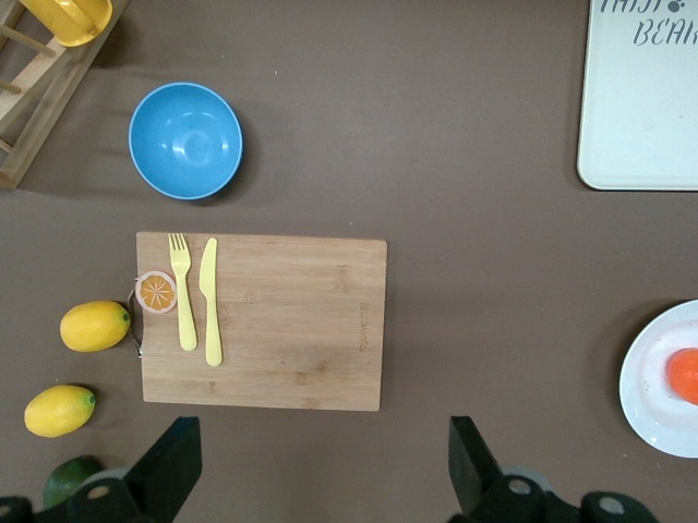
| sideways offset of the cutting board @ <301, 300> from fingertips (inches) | left: 2.3 |
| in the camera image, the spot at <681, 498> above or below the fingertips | below |
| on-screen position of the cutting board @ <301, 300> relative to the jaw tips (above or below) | above |
